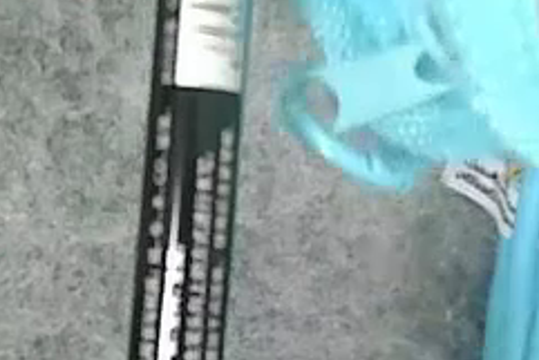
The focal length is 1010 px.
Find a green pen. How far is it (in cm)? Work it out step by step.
Position in the image: (188, 220)
Endpoints: (136, 286), (227, 292)
Span in pixels = √((227 - 136)² + (292 - 286)²) = 91 px
True span ≈ 1.2 cm
Depth = focal length · true span / span in pixels = 1010 · 1.2 / 91 = 13.3 cm
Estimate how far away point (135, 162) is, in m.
0.20
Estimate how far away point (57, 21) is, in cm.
19.3
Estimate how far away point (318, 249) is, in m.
0.21
